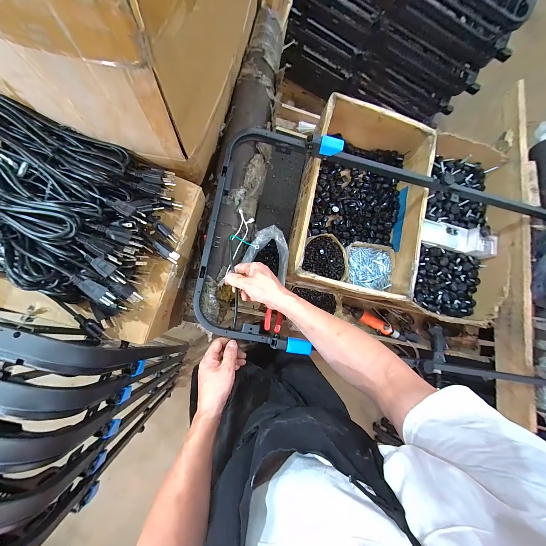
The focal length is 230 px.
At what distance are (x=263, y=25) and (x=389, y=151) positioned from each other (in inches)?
21.09

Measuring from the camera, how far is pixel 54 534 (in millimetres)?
1231

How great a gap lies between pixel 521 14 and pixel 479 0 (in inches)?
7.04

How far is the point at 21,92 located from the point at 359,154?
2.818 feet

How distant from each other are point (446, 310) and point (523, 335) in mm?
199

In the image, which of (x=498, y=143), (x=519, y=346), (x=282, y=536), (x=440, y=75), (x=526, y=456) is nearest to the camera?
(x=526, y=456)

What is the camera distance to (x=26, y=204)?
0.347 meters

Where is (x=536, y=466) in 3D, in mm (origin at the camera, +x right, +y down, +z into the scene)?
(226, 166, 197)

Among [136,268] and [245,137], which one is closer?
[136,268]

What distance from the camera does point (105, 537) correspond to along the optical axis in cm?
122.8

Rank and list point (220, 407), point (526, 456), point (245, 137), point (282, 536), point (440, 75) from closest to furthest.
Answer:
point (526, 456), point (282, 536), point (220, 407), point (245, 137), point (440, 75)

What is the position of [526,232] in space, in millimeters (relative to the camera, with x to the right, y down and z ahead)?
(812, -131, 739)

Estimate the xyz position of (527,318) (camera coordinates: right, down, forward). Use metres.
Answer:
(0.771, 0.139, 0.699)

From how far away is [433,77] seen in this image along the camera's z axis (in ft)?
4.065

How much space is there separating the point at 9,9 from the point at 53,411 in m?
0.489

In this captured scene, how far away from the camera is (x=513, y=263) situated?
0.749 meters

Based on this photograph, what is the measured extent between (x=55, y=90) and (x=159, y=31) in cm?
18.6

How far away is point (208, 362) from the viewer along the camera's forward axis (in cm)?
47.6

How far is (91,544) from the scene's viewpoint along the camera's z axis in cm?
122.6

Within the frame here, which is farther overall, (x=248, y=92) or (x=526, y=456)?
(x=248, y=92)

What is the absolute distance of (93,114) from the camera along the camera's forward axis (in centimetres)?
35.7

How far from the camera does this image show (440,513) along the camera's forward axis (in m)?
0.193

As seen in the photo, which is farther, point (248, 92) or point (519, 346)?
point (519, 346)
